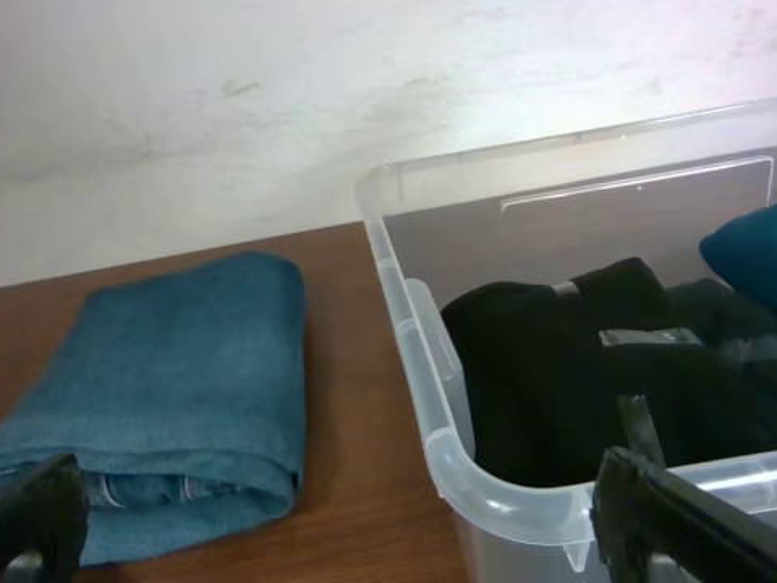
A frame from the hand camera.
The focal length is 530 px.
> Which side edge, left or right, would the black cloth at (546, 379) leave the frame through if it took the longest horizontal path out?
left
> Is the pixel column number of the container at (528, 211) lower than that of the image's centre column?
no
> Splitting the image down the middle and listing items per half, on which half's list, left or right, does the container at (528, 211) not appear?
left
